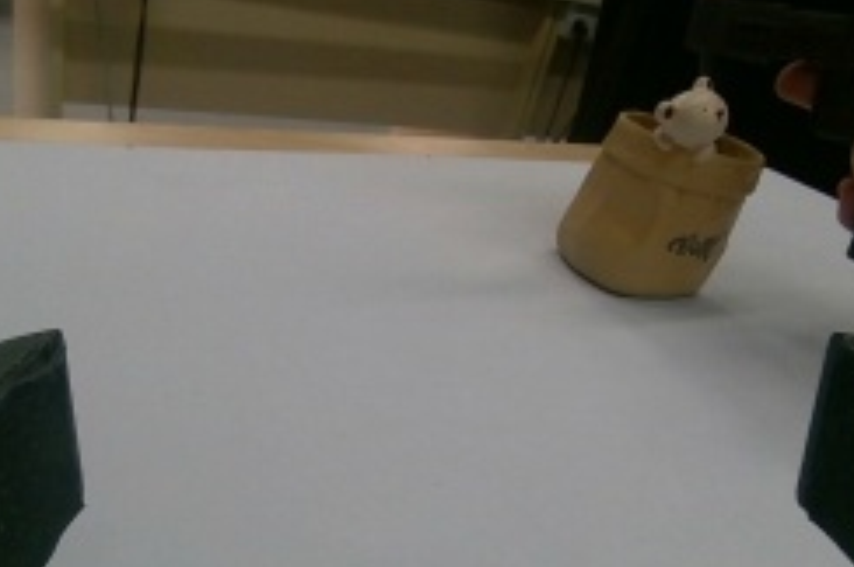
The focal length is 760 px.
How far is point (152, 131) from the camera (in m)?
0.500
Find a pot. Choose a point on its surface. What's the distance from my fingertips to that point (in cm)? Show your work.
Where the fingertips would meet: pixel (425, 400), depth: about 11.4 cm
Pot: pixel (656, 208), depth: about 36.0 cm
Forward = object depth - fingertip depth = 36.0 - 11.4 = 24.6 cm
Right of the fingertips: about 13.0 cm
Down from the fingertips: about -7.5 cm
Distance = sqrt(forward^2 + right^2 + down^2) = sqrt(24.6^2 + 13.0^2 + (-7.5)^2) = 28.8 cm
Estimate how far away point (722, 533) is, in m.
0.242
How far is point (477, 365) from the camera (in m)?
0.298
